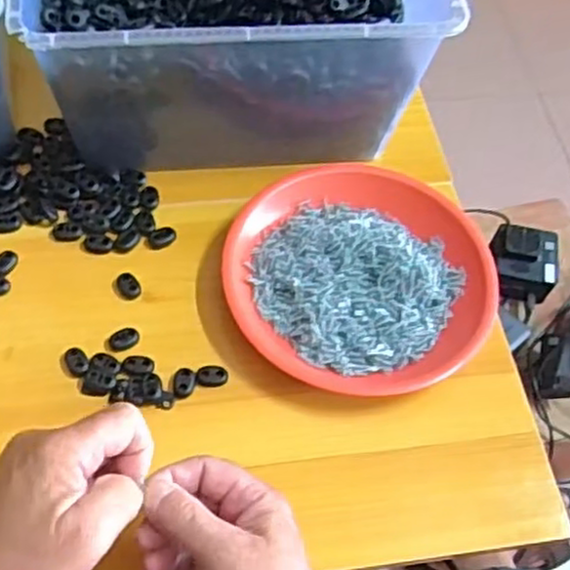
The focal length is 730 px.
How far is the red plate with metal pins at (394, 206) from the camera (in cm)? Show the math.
Edges: (221, 283), (498, 283)
Actual span: about 20.3 cm
Span in the image = 498 - 221 = 277 px
Depth = focal length * actual span / span in the image = 730 * 20.3 / 277 = 53.5 cm
